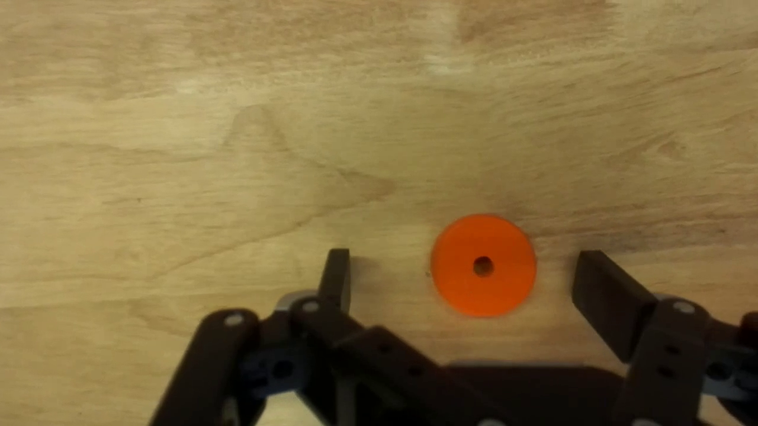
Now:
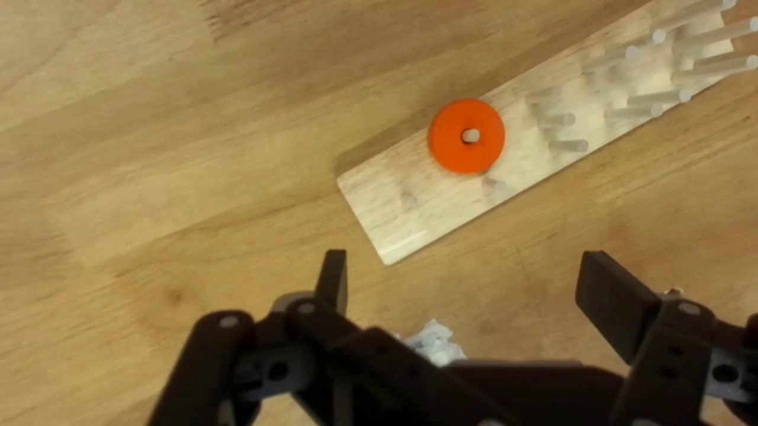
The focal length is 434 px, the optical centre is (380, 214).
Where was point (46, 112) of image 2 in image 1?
[254, 290]
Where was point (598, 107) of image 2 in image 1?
out of view
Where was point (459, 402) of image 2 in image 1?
on the gripper
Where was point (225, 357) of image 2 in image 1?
on the gripper
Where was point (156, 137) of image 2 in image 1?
hidden
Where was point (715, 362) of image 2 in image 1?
on the gripper
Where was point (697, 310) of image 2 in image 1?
on the gripper
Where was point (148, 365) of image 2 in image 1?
out of view
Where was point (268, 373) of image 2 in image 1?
on the gripper
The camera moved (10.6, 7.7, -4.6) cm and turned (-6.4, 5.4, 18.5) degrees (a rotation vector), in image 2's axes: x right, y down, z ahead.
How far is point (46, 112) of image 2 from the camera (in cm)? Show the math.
In image 1: (254, 290)
Lens distortion: small
Corrected for the turn = (254, 290) rotated by (6.4, -5.4, -18.5) degrees = (235, 286)
Shift in x = 235 - 46 = 189 px
Pixels from centre = 235 - 380 = -145 px
Depth = (focal length * move right - pixels from centre * move ahead) / shift = (434 * 10.6 - (-145) * (-4.6)) / 189 = (4600.4 - 667) / 189 = 3933.4 / 189 = 20.8 cm
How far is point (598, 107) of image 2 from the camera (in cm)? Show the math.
In image 1: out of view, so can't triangulate
Depth: about 22.5 cm
